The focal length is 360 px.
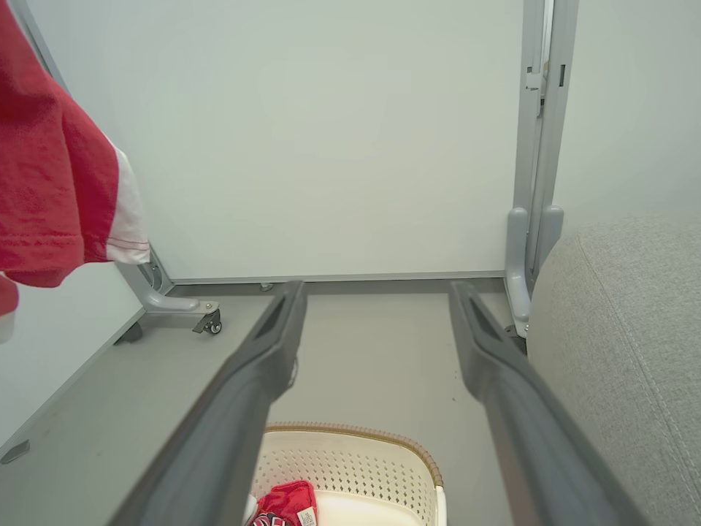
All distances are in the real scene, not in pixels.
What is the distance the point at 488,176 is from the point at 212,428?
74.8 cm

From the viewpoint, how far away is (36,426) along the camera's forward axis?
80.2 cm

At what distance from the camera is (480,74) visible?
24.58 inches

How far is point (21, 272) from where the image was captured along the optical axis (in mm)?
178

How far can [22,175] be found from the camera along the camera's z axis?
0.167 metres

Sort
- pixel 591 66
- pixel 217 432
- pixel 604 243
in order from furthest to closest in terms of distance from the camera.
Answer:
1. pixel 591 66
2. pixel 604 243
3. pixel 217 432

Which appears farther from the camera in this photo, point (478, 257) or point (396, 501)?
point (478, 257)

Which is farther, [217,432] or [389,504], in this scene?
[389,504]

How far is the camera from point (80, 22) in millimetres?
719

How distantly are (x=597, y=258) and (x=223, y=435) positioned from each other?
46.1cm

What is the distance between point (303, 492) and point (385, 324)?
1.333 feet

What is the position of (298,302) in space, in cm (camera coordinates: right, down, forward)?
(-1.5, 1.1, 10.1)

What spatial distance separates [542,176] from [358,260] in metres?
0.447

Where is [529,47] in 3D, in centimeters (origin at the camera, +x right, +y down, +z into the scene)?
(30.3, -36.7, 58.8)

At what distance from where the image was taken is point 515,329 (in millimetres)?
701

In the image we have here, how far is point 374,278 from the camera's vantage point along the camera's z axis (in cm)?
91.7

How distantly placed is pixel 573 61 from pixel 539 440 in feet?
2.384

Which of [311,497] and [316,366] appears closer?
[311,497]

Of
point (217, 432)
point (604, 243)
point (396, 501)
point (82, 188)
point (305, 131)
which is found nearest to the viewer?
point (217, 432)

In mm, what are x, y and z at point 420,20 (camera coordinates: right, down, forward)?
(119, -415, 601)

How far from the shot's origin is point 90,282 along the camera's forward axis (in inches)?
32.67

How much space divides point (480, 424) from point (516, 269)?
1.165ft

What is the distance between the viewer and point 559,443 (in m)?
0.060
